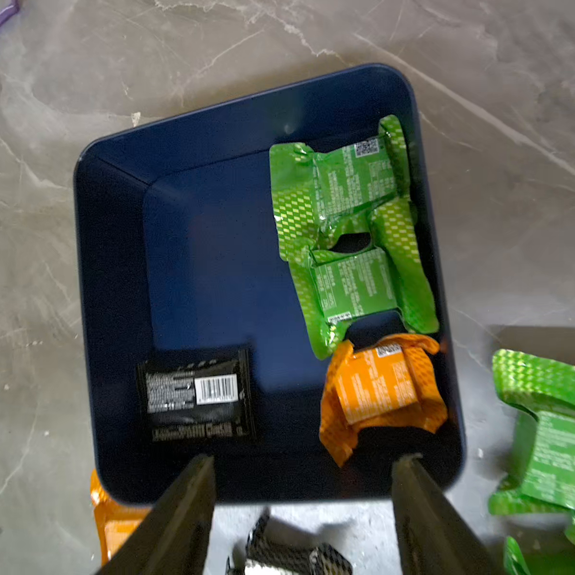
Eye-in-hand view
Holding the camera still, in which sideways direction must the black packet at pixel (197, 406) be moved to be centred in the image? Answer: Right.
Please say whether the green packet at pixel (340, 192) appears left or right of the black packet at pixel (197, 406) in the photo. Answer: Right.
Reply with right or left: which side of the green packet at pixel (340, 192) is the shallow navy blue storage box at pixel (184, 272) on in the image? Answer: Left.
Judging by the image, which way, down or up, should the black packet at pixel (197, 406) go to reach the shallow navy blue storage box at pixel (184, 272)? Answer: Up.
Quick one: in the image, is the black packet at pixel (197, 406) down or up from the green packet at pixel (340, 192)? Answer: Down.
